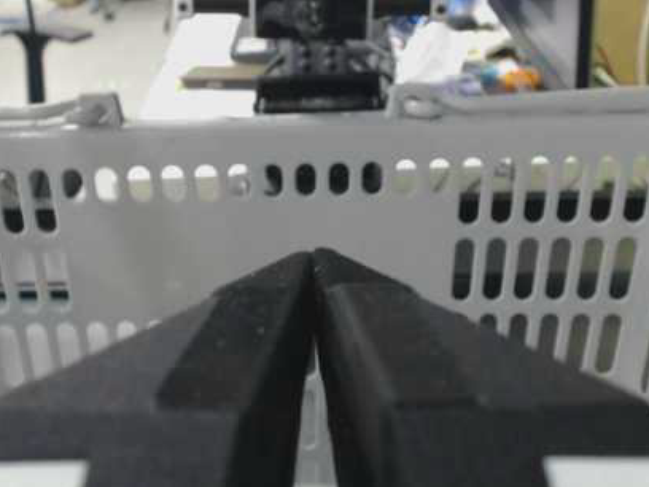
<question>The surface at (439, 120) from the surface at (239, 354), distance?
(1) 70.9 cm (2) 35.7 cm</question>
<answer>2</answer>
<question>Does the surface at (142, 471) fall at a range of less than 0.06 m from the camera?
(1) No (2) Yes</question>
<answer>1</answer>
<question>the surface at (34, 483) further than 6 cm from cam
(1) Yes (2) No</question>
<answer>1</answer>
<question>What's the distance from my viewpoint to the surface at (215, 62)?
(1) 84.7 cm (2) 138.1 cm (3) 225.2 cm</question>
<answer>2</answer>
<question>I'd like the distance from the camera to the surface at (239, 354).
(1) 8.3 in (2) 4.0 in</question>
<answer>2</answer>
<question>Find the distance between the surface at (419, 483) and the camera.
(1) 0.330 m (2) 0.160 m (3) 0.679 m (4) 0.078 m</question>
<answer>4</answer>
